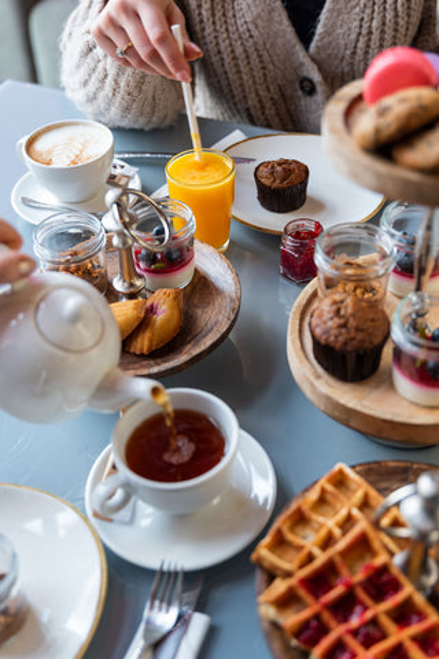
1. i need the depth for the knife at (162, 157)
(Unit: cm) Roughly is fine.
Roughly 122 cm.
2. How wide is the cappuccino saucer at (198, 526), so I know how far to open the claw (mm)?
It's about 140 mm across.
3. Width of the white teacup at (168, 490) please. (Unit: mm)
roughly 93 mm
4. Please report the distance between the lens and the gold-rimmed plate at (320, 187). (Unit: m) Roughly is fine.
1.14 m from the camera.
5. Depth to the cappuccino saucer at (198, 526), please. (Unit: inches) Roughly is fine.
That's 31 in.
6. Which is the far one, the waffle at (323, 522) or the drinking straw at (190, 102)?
The drinking straw.
